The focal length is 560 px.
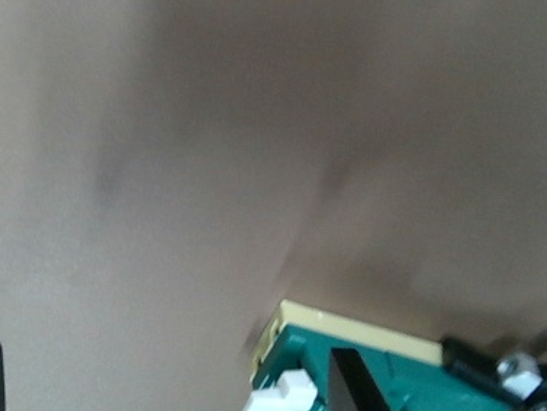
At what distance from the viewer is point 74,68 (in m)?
0.208

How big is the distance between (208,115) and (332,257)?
9.3cm

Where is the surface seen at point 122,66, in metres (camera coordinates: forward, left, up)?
(0.209, 0.058, 0.054)

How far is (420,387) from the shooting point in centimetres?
27.6

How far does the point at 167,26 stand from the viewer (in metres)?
0.203

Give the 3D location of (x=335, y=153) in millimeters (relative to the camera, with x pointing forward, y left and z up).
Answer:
(239, -26, 22)

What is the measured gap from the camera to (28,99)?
0.213 m

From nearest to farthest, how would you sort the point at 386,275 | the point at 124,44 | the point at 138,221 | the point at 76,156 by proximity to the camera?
the point at 124,44
the point at 76,156
the point at 138,221
the point at 386,275

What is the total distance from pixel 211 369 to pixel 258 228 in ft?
0.306

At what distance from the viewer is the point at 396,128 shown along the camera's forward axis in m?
0.236

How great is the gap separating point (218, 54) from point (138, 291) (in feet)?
0.406

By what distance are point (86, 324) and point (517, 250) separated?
0.210 meters

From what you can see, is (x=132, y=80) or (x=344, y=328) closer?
(x=132, y=80)

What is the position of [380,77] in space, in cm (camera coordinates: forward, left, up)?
(22.3, -4.2, 5.0)

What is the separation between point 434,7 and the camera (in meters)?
0.209

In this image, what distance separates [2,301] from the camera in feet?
0.875

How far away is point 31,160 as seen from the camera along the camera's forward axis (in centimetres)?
22.7

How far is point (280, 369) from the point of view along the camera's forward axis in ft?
0.888

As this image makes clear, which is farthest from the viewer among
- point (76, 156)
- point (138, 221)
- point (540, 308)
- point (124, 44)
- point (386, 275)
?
point (540, 308)

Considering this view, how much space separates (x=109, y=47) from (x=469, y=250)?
18.6 cm

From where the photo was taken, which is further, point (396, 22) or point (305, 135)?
point (305, 135)

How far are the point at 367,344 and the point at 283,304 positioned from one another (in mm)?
44

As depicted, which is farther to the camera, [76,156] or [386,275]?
[386,275]
